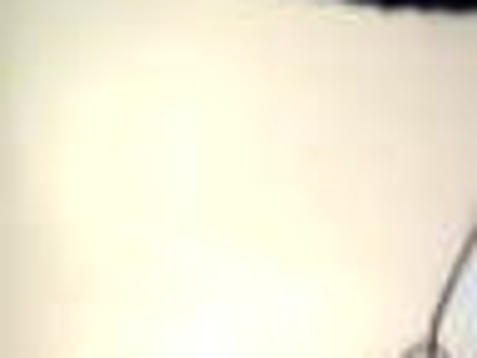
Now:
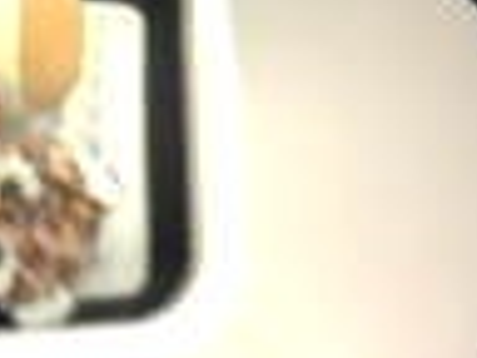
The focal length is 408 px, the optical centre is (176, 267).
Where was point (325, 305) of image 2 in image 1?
[218, 195]
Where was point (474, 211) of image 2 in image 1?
[401, 72]
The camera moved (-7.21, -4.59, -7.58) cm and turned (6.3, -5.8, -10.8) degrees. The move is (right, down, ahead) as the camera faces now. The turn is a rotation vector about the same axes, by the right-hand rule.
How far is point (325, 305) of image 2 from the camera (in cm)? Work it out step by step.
Match in image 1: (218, 195)
Lens distortion: too large to triangulate
Depth by eye ≈ 35.8 cm
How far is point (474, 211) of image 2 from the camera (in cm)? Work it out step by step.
Match in image 1: (401, 72)
Lens distortion: too large to triangulate
Depth by eye ≈ 42.4 cm
